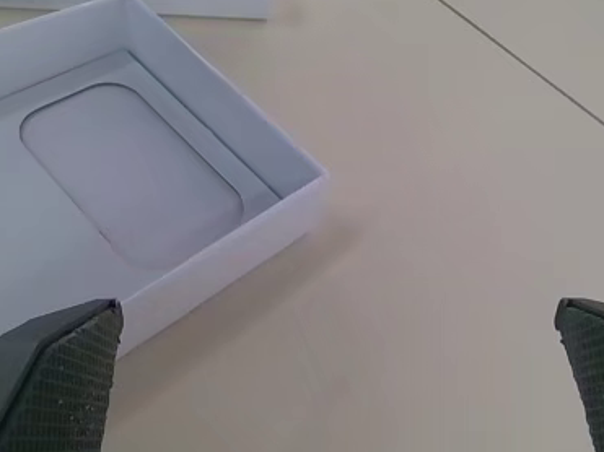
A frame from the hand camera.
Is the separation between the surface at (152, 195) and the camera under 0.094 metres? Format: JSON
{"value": false}
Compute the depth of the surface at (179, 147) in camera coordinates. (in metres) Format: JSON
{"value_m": 0.22}
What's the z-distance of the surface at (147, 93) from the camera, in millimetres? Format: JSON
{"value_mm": 229}
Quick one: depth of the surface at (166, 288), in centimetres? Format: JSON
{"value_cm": 16}
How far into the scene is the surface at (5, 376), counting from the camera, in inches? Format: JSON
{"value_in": 3}
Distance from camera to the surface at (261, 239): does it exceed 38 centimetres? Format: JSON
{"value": false}
